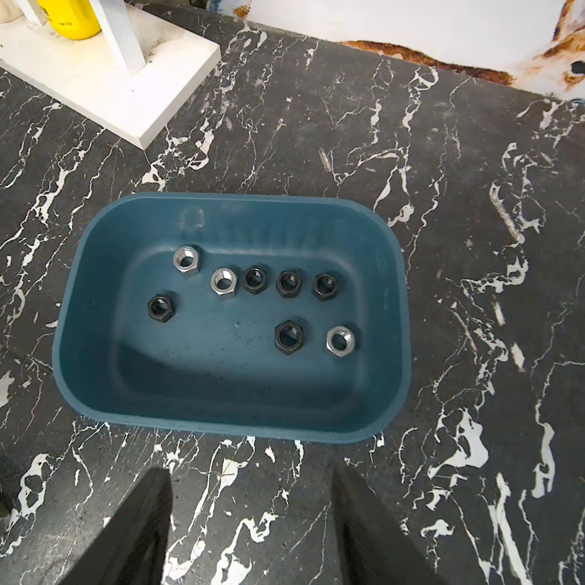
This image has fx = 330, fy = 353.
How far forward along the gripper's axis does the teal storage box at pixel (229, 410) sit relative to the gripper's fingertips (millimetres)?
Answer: 140 mm
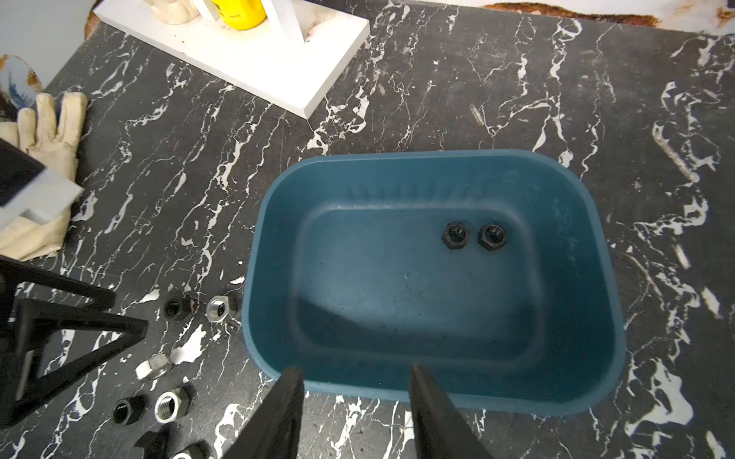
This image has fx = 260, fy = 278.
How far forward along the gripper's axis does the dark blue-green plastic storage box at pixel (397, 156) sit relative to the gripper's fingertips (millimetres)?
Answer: 151 mm
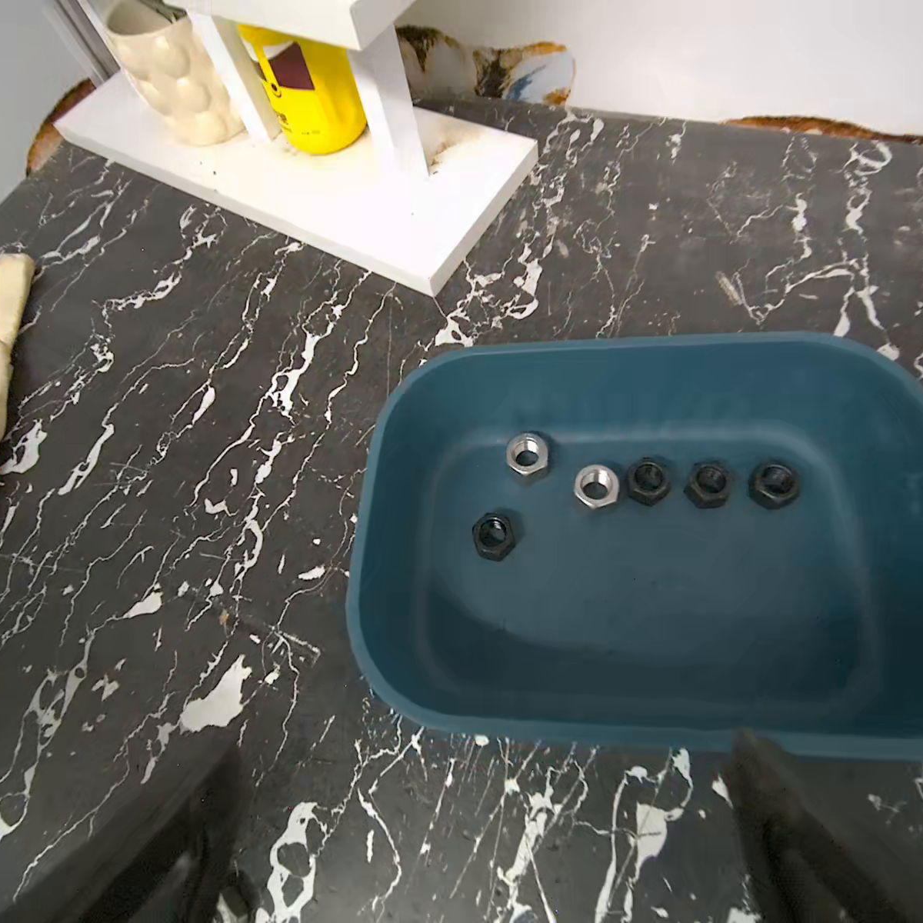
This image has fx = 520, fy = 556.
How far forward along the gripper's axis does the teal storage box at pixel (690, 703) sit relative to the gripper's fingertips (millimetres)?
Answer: 104 mm
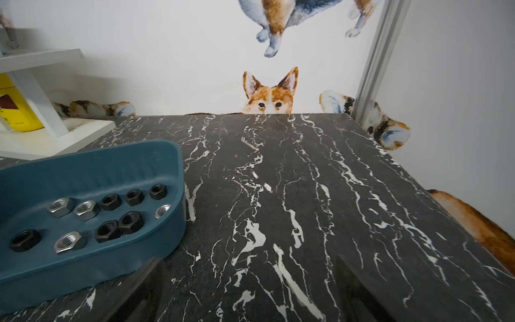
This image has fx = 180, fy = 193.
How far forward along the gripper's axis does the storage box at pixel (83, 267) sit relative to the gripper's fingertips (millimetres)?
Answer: 41 mm
